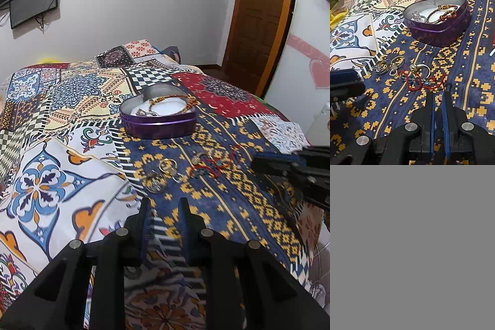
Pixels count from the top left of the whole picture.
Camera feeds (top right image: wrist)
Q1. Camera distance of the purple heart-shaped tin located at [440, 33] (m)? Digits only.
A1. 0.174

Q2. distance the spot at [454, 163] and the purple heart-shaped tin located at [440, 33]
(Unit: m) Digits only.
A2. 0.140

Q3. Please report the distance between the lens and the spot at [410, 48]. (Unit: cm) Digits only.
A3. 20.9

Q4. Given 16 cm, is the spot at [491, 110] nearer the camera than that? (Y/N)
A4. Y.

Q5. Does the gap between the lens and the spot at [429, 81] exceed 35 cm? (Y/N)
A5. N.

